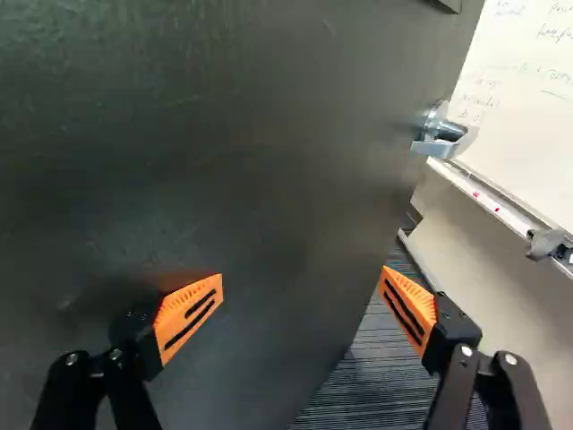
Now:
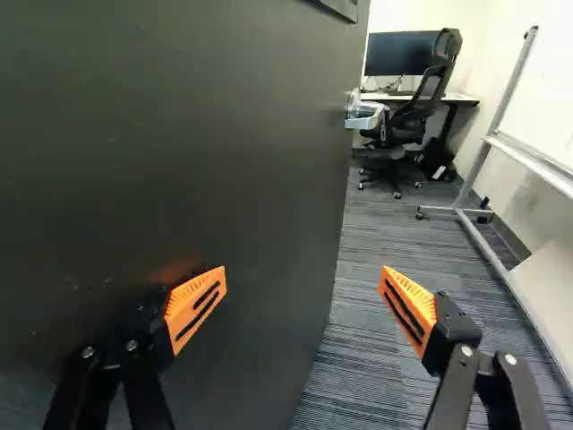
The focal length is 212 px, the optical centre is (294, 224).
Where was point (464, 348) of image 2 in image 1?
on the gripper
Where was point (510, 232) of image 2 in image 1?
[411, 205]
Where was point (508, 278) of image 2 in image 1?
[406, 240]
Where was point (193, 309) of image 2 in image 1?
on the gripper
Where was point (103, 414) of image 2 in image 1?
on the gripper
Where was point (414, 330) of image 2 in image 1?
on the gripper
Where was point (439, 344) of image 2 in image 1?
on the gripper
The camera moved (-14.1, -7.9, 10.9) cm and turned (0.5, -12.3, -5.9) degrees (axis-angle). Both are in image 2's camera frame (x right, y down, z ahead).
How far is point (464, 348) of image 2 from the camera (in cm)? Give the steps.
In image 1: it moves with the camera, so can't triangulate
Estimated depth ≈ 10.2 cm
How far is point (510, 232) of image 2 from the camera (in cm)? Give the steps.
In image 1: (411, 205)
Lens distortion: too large to triangulate
Estimated depth ≈ 148.2 cm
